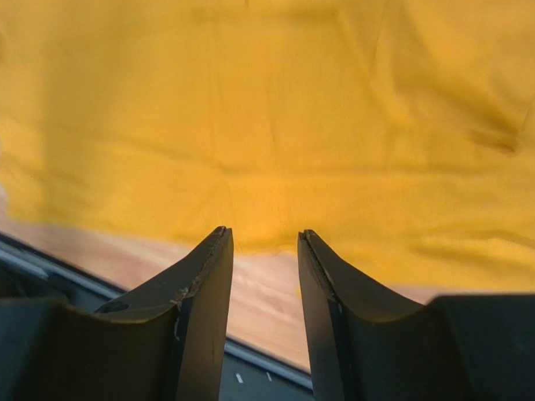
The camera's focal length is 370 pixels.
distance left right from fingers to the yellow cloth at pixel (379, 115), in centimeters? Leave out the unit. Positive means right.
9.2

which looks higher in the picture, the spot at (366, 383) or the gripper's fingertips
the gripper's fingertips

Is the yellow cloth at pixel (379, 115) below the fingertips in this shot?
no

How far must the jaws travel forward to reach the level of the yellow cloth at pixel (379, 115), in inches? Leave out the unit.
6.2

